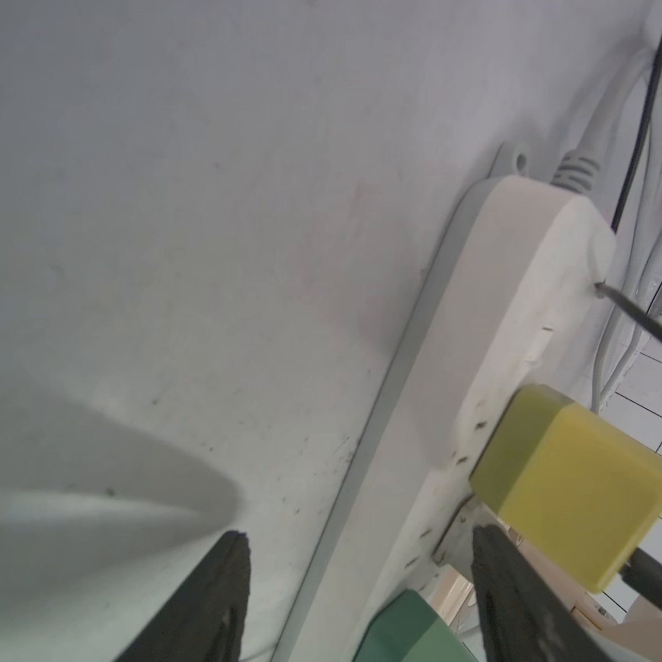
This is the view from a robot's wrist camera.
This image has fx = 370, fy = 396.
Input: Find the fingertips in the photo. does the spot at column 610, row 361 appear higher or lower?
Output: higher
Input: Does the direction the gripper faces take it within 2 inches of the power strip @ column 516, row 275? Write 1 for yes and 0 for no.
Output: 0
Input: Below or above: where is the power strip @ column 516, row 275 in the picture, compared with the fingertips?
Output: above
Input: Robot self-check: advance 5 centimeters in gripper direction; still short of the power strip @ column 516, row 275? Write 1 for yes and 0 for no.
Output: 0
